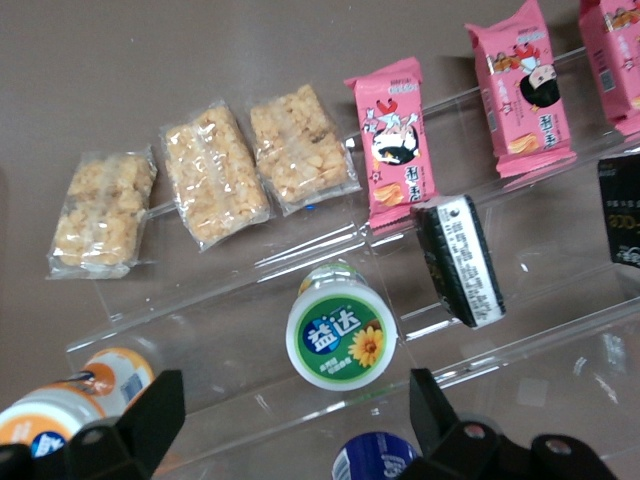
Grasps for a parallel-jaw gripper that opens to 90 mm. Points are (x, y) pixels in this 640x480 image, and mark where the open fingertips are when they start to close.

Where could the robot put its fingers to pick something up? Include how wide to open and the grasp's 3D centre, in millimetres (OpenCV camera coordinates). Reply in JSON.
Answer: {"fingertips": [[412, 272], [490, 246]], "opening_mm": 52, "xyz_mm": [81, 12, 244]}

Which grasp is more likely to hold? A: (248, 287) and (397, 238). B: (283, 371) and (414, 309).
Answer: B

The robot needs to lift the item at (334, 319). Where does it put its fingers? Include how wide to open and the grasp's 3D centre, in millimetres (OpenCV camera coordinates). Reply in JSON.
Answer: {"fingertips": [[273, 329], [407, 315]], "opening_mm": 77, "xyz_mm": [9, 47, 221]}

